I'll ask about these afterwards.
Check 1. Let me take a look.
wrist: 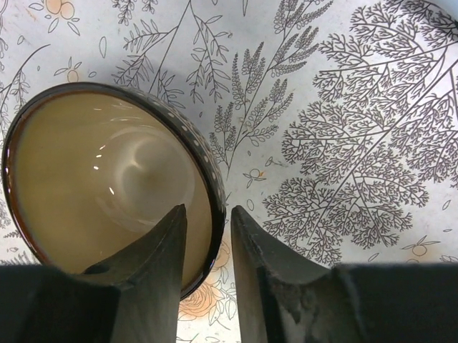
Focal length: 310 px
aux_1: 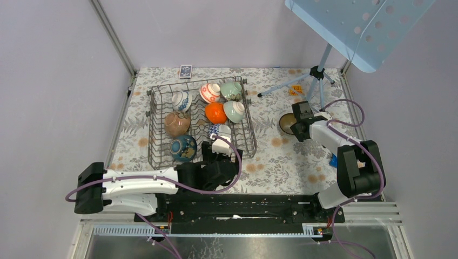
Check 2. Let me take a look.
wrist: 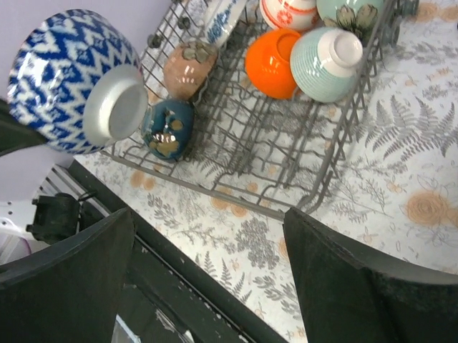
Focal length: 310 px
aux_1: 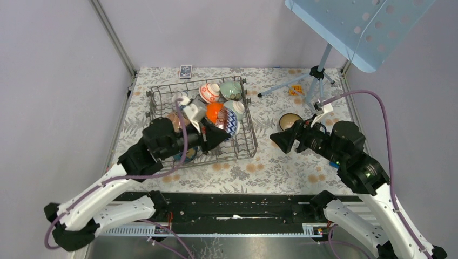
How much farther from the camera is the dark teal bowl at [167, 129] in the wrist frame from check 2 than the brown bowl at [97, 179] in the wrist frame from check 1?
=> 0.345 metres
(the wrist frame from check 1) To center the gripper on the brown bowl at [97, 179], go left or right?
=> left
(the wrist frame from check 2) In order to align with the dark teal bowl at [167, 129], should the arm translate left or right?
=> left
